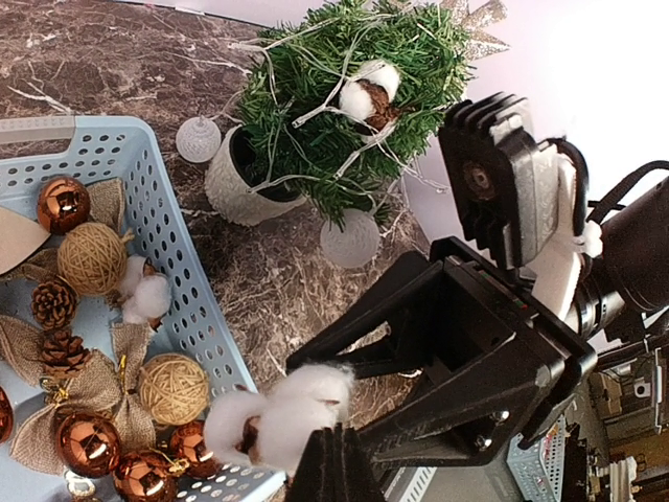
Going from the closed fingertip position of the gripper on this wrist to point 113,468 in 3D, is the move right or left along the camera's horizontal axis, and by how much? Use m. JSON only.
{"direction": "left", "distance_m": 0.141}

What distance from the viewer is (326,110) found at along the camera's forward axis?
0.230 metres

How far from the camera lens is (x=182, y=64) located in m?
0.425

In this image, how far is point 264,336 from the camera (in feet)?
1.171

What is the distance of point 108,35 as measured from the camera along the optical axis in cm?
34.4

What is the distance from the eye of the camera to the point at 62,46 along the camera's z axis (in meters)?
0.290

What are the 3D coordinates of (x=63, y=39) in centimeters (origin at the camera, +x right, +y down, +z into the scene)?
(-31.2, -25.3, 29.3)

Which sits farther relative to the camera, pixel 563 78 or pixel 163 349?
pixel 563 78

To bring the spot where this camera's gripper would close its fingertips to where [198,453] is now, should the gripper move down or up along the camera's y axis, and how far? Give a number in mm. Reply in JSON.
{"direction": "down", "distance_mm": 92}

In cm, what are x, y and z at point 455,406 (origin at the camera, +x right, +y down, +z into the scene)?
(4.3, 5.1, 10.6)

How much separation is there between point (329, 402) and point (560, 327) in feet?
0.307

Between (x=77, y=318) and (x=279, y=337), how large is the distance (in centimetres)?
20.5

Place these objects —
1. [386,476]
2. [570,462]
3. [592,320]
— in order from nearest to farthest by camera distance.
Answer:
[592,320]
[386,476]
[570,462]

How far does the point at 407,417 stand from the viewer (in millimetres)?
109

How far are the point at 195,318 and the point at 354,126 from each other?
180mm

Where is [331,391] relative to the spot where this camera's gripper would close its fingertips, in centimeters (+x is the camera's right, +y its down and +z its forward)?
(0.0, -1.0, 1.7)

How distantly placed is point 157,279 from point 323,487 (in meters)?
0.220

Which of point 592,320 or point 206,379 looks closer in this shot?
point 592,320

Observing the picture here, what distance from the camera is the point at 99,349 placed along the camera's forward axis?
23.2cm

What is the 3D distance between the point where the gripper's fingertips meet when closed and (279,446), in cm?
1.6

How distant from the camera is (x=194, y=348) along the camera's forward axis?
0.257m

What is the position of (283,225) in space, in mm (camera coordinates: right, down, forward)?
(-52, -33, 443)

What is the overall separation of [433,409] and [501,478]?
710 millimetres

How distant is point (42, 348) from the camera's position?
191 mm

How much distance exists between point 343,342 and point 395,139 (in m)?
0.173

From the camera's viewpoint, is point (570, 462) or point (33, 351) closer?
point (33, 351)

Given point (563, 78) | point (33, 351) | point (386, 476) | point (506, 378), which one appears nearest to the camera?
point (506, 378)
